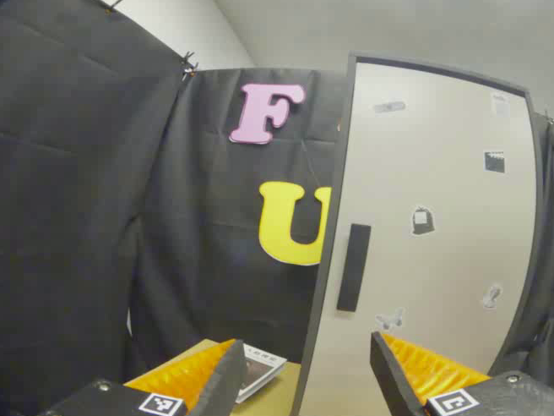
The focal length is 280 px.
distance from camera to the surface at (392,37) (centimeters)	186.1
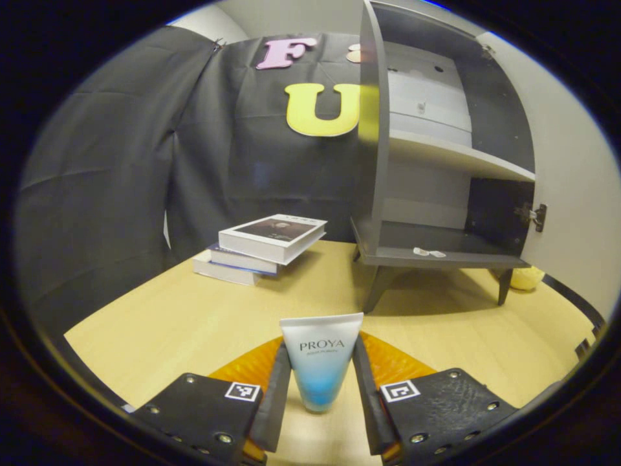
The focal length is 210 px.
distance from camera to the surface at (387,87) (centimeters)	22.4
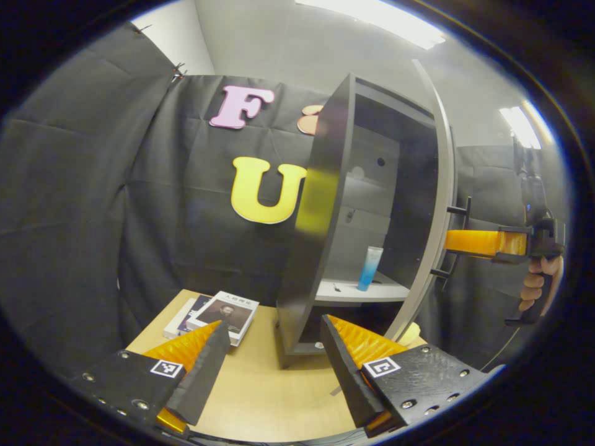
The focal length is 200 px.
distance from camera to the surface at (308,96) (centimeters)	96.8
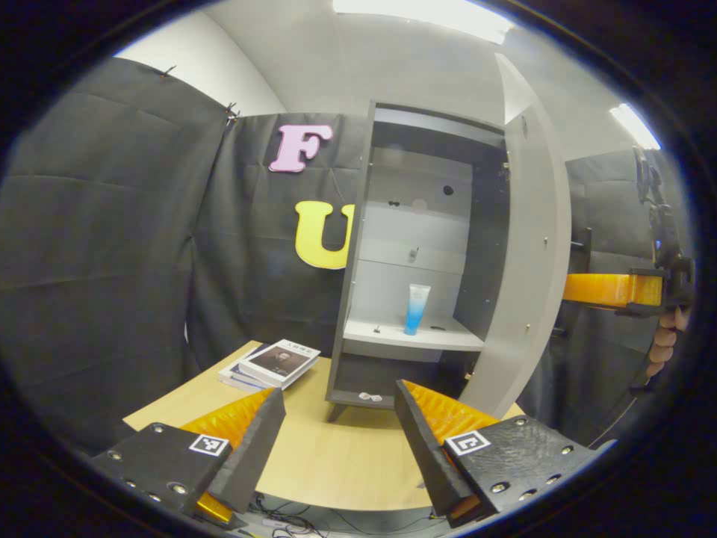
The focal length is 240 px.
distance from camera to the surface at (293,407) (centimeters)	60.4
